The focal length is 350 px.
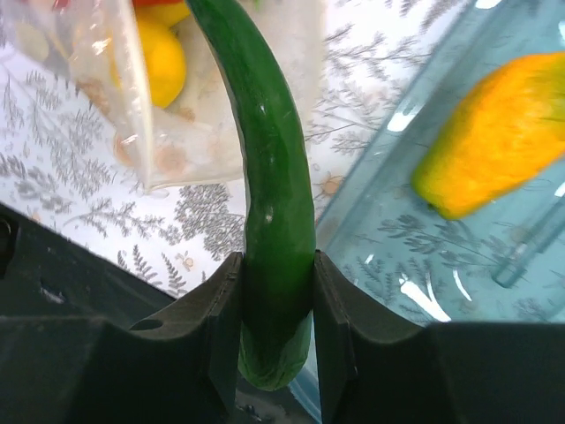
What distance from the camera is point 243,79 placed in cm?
11.2

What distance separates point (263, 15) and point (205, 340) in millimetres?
264

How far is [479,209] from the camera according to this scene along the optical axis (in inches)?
9.78

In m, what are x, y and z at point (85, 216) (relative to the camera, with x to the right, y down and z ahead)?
(-0.191, 0.001, 0.334)

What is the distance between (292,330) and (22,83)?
36.5 centimetres

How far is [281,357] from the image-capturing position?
0.133m

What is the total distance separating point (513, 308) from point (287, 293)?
213mm

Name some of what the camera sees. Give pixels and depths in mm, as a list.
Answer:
- long green vegetable (268, 159): 117 mm

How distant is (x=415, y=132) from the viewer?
0.252m

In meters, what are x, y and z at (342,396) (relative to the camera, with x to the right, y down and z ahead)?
(0.014, 0.041, 0.079)

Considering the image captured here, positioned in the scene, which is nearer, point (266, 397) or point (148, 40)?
point (148, 40)

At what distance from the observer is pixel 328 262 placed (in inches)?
5.11

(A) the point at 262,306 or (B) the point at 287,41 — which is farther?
(B) the point at 287,41

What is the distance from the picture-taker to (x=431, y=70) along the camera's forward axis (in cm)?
24.4

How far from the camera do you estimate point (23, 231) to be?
1.170 ft

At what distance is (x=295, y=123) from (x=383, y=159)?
0.156 metres

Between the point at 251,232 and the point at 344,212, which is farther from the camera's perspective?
the point at 344,212

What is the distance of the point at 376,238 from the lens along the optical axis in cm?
26.9
